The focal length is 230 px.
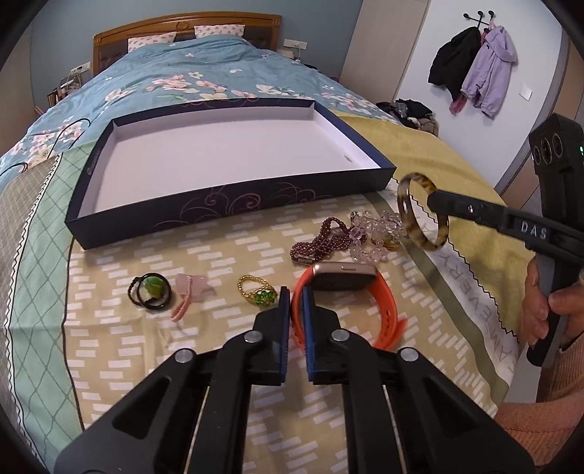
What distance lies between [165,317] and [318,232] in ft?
0.408

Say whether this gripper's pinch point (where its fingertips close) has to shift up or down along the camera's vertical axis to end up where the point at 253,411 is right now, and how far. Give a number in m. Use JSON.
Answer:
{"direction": "down", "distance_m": 0.056}

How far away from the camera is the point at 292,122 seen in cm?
29.8

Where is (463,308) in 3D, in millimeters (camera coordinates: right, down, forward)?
(150, 66, 151)

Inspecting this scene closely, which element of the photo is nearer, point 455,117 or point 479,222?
point 479,222

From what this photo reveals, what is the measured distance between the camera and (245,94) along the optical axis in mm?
572

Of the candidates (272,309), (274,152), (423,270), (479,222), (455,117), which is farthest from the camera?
(455,117)

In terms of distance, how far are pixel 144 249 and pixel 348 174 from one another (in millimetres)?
172

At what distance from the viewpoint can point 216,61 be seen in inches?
39.76

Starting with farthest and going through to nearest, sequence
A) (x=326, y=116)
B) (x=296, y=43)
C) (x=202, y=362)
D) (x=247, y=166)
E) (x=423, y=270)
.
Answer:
(x=296, y=43)
(x=326, y=116)
(x=247, y=166)
(x=423, y=270)
(x=202, y=362)

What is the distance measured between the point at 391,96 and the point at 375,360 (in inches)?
87.22

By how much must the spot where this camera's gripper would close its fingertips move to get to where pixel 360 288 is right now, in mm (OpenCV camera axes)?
(44, 2, 14)

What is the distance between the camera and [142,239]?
0.447 ft

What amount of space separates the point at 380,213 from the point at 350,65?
2628 mm

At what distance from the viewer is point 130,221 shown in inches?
4.83

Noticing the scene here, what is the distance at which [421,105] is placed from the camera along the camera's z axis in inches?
51.73

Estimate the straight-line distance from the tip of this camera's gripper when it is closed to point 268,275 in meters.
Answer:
0.022

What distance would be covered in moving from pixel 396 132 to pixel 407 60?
1777 mm

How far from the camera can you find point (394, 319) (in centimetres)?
12.4

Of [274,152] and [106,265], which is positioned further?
[274,152]

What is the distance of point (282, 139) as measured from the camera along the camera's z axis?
256 mm

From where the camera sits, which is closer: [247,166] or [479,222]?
[479,222]

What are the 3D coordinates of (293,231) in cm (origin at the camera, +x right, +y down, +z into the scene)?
(-0.1, -0.3, 16.9)

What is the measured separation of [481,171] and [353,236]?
5.238ft

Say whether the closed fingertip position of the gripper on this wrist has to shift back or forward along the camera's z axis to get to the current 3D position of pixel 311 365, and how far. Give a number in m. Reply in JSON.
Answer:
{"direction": "back", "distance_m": 0.061}

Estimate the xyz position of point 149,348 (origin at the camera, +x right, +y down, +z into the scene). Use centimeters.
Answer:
(-8.1, 6.3, 9.4)

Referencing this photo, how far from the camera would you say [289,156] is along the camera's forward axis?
234 millimetres
